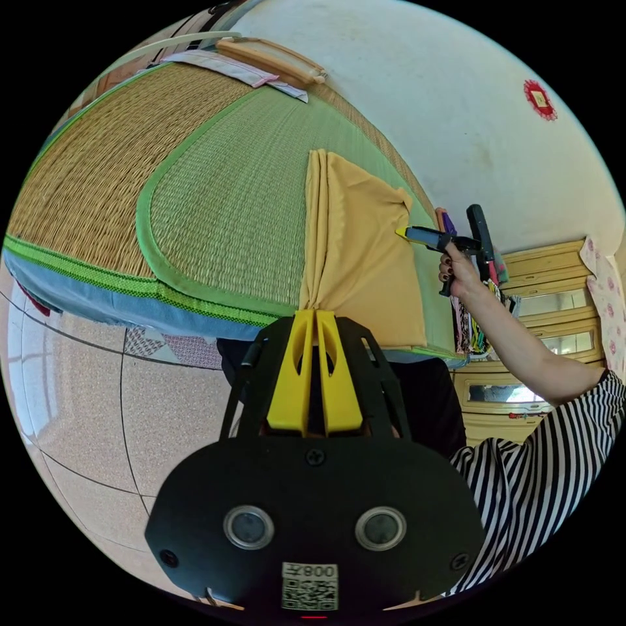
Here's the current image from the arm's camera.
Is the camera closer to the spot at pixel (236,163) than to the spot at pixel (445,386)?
yep
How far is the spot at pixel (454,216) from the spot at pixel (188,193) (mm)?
2244 millimeters
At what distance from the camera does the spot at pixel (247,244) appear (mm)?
239 millimeters
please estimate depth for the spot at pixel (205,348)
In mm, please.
831 millimeters
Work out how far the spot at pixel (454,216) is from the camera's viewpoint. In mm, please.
1409 millimeters
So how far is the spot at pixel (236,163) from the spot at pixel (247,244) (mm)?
168 millimeters
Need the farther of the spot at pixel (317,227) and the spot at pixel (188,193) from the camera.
the spot at pixel (317,227)
